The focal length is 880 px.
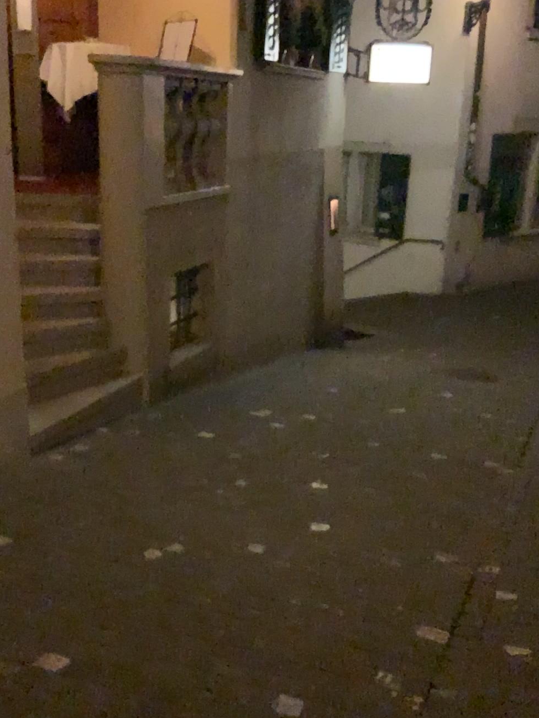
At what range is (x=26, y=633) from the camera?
283 cm

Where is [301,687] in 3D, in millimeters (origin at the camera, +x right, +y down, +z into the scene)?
(98, 1028, 2710)

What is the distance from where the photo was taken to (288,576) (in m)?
3.59

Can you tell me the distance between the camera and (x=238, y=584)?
3.45 meters

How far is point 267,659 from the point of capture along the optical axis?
2.87 m

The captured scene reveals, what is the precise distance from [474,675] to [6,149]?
125 inches

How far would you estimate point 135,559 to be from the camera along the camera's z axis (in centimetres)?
356

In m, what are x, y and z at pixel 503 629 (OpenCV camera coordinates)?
(0.88, 1.01, 3.27)

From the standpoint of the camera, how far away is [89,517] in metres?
3.94

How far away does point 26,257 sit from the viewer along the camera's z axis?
470 centimetres

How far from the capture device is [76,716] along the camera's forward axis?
2.39 meters

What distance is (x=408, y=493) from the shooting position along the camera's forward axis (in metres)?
4.84

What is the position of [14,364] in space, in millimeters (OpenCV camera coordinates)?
(-1331, 31, 4584)
